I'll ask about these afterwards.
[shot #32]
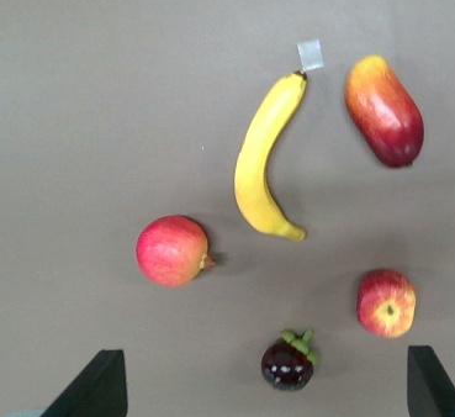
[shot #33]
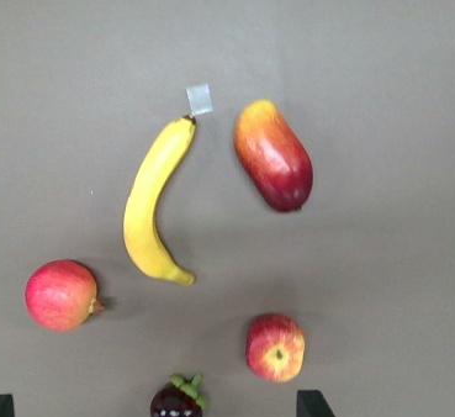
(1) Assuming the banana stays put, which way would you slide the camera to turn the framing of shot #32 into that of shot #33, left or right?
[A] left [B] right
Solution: [B]
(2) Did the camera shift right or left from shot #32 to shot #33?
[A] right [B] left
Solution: [A]
